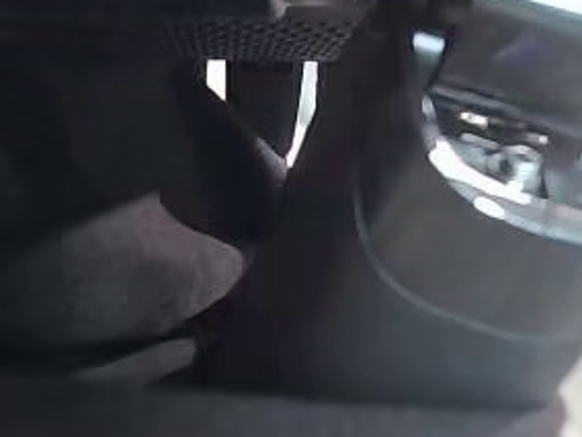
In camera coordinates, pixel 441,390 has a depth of 8.1 cm.
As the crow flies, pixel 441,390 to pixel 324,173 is 3.1 cm.
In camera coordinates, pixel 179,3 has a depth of 6.3 cm.
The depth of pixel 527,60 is 6.3 cm.
